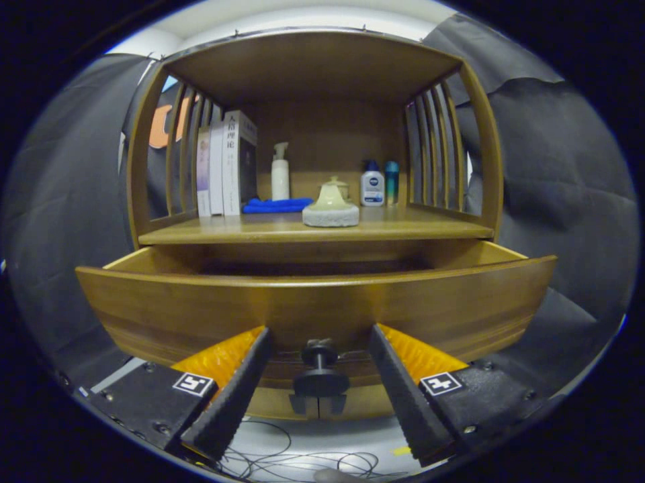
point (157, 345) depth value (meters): 0.14
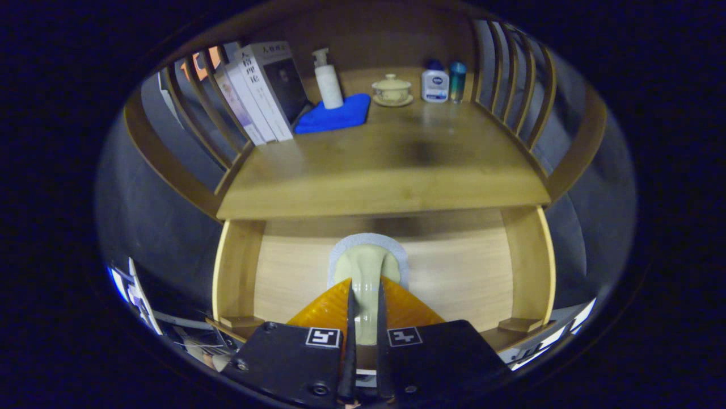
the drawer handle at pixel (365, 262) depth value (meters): 0.13
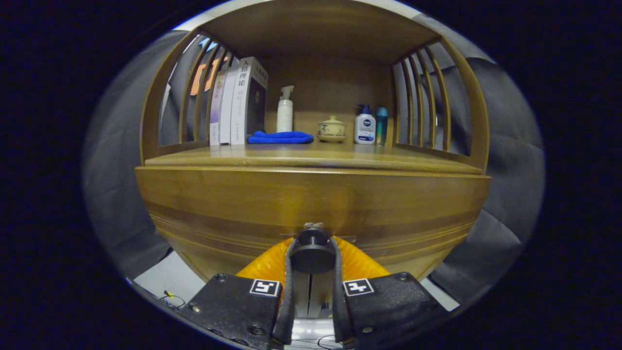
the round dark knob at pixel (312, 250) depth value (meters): 0.10
